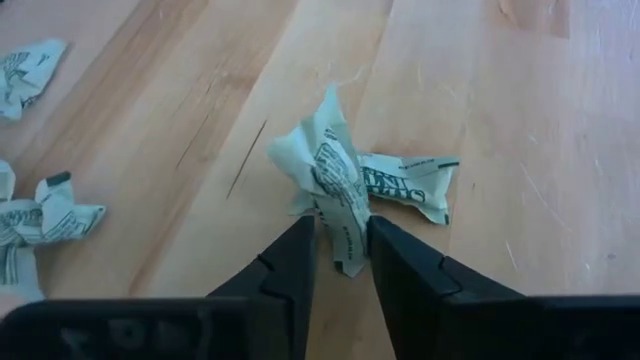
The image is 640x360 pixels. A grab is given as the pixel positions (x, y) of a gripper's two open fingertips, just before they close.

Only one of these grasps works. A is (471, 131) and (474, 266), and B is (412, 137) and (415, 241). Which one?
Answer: B

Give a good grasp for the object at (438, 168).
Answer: [[398, 236], [409, 137]]

